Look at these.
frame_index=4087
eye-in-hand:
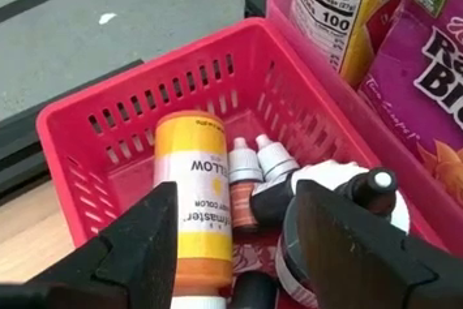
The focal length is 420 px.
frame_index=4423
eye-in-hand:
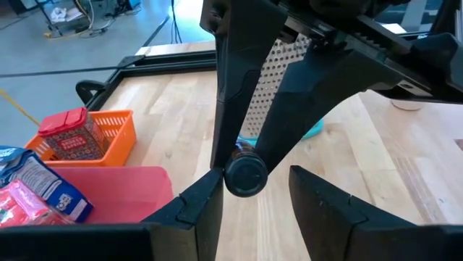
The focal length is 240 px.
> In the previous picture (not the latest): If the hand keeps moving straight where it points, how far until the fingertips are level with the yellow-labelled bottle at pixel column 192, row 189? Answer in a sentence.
The yellow-labelled bottle at pixel column 192, row 189 lies ahead of the gripper tips, along the gripper axis, by 2.3 in.
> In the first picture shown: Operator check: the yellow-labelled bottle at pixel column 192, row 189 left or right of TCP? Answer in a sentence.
Relative to my fingers, the yellow-labelled bottle at pixel column 192, row 189 is on my left.
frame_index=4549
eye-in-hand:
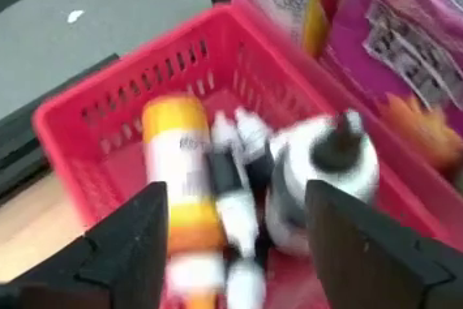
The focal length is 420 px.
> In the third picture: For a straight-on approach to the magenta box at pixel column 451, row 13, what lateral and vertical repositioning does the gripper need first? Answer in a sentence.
The sideways and vertical offset from the gripper's axis to the magenta box at pixel column 451, row 13 is 2.6 in to the right and 1.7 in up.
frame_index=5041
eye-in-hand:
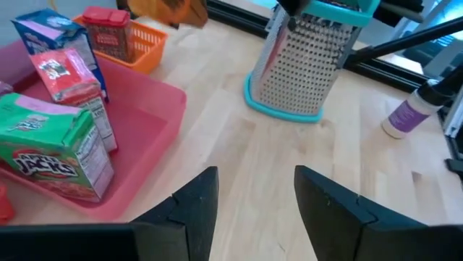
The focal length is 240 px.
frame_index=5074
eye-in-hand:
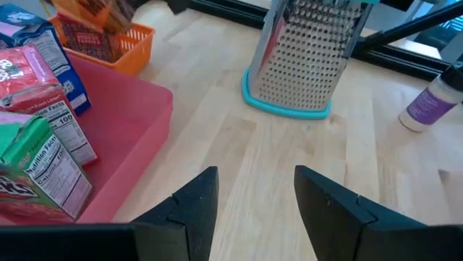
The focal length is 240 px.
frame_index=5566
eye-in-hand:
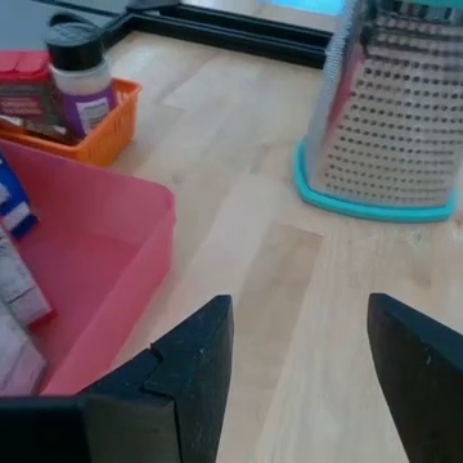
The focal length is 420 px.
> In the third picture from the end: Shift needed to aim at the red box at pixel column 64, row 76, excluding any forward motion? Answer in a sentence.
Aligning the claw with the red box at pixel column 64, row 76 in the gripper's own frame takes 6.8 in to the left and 1.2 in up.
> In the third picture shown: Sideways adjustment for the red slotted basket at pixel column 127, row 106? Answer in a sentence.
The horizontal offset in the image from the tool tip to the red slotted basket at pixel column 127, row 106 is 1.8 in to the left.
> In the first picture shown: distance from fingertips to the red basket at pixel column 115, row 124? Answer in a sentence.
The red basket at pixel column 115, row 124 is located 4.1 in from the end effector's fingertips.
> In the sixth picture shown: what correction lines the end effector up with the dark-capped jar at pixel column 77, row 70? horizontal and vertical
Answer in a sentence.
For the TCP to aim directly at the dark-capped jar at pixel column 77, row 70, the required in-plane correction is 6.3 in to the left and 2.7 in up.
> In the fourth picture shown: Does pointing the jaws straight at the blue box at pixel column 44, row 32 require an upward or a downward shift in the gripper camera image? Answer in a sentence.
For the jaws to point directly at the blue box at pixel column 44, row 32, the camera frame direction is up.
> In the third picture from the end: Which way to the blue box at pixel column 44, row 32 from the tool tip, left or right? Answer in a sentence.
The lateral correction needed for the blue box at pixel column 44, row 32 is to the left.
